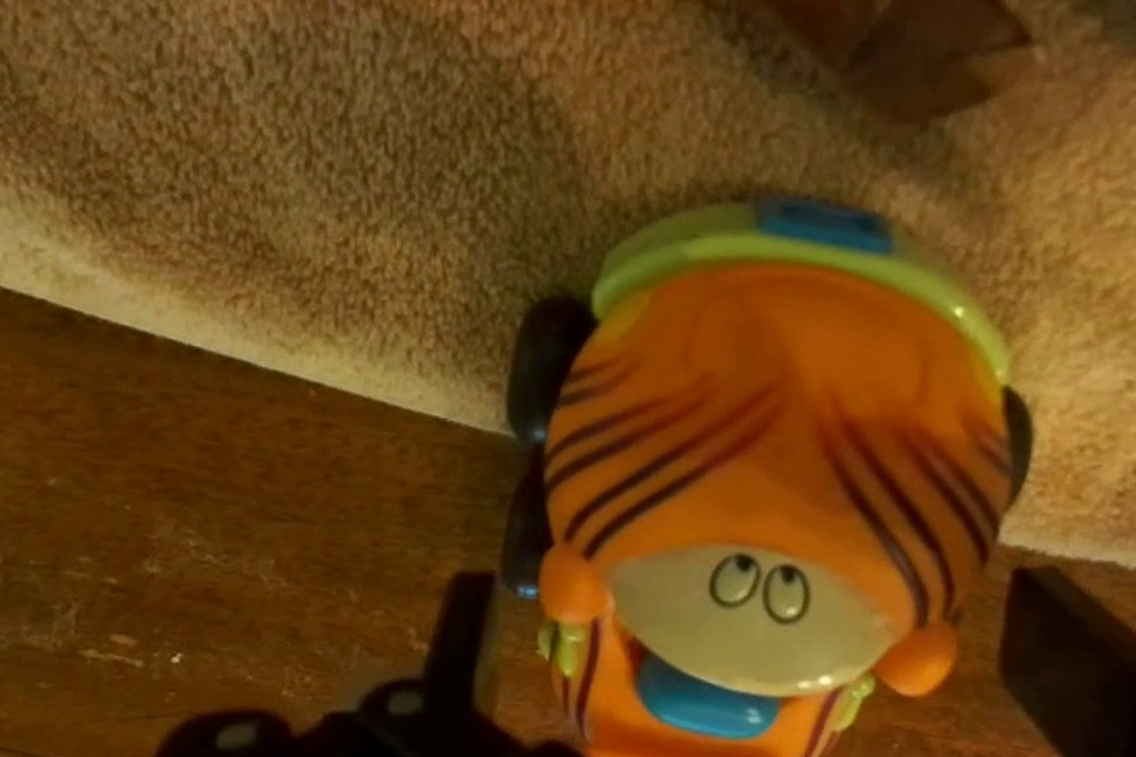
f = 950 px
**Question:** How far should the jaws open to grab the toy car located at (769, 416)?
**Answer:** Maybe 9.8 cm.

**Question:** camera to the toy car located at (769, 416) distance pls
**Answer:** The depth is 14.5 cm.

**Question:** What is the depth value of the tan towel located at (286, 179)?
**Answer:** It's about 18.4 cm away.

